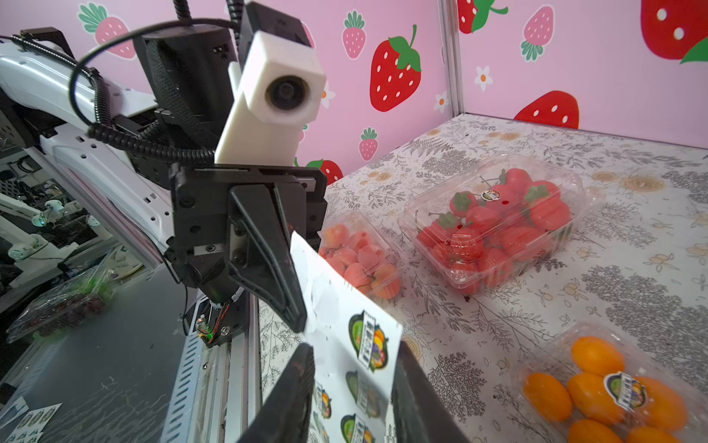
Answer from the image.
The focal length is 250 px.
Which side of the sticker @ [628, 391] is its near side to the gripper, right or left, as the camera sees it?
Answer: left
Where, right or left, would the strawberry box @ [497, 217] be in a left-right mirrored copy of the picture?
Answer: left
